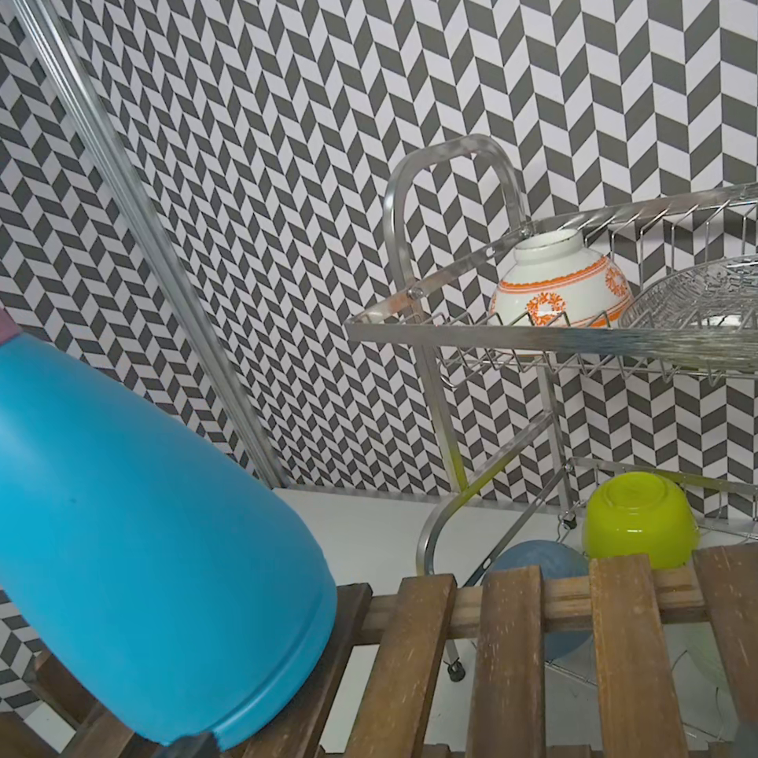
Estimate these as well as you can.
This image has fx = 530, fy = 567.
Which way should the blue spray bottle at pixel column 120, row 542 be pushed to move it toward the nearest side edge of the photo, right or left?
Left.

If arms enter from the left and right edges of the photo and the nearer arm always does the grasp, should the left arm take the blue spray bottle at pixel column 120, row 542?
Yes.

